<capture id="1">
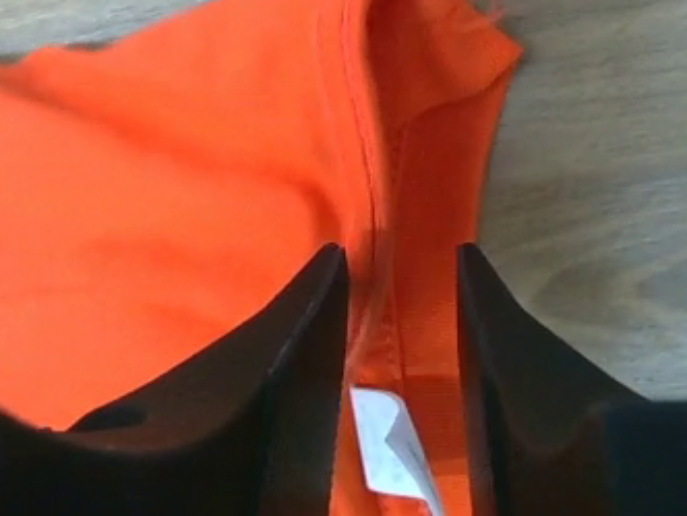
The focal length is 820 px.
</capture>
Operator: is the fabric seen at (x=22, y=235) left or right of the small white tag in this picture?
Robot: left
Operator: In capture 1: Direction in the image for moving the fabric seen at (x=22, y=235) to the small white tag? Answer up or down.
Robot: down
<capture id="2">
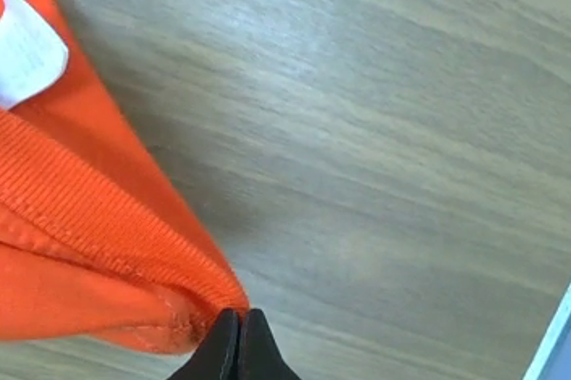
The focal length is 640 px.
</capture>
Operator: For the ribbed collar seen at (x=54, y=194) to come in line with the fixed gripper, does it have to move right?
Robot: yes
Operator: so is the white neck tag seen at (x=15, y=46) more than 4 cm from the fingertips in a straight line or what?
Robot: yes
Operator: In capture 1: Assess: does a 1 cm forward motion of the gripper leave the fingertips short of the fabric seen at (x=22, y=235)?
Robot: yes
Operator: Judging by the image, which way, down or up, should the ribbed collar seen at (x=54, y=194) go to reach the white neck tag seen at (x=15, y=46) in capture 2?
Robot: up
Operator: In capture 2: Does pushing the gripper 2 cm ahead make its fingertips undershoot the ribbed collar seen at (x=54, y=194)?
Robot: yes
